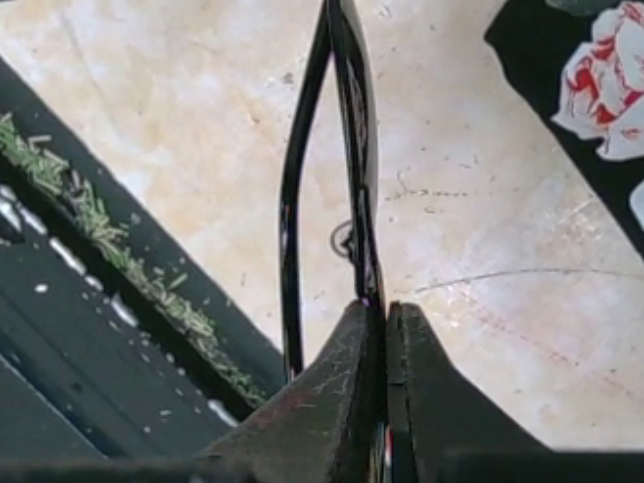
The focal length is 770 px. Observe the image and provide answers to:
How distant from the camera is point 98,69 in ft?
1.023

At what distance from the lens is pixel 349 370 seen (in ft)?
0.345

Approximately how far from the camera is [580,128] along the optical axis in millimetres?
246

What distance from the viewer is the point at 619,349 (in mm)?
296

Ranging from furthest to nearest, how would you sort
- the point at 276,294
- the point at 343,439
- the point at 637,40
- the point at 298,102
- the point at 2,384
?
the point at 2,384, the point at 276,294, the point at 298,102, the point at 637,40, the point at 343,439

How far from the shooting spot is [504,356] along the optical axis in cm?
31.0

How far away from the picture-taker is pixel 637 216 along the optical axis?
25.1cm

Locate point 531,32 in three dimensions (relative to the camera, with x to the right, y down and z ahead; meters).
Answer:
(0.070, -0.070, 0.248)

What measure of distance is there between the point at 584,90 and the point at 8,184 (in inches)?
9.68

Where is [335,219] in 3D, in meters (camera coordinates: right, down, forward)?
(0.006, -0.009, 0.308)

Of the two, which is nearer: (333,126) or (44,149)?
(333,126)

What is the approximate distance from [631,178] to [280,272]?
5.72 inches

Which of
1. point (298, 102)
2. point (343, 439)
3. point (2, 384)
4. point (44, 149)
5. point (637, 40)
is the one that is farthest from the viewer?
point (2, 384)

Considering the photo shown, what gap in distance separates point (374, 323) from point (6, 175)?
0.267 meters

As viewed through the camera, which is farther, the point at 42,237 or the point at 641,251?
the point at 42,237

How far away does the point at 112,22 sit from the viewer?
0.994 feet

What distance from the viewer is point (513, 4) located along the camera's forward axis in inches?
9.92

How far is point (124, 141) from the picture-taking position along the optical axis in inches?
12.60

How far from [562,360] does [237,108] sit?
6.45 inches

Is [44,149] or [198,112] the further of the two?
[44,149]

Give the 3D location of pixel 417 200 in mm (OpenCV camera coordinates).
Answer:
(38, -16, 296)

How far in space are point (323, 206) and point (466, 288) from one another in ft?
0.216

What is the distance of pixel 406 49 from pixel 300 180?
6.7cm
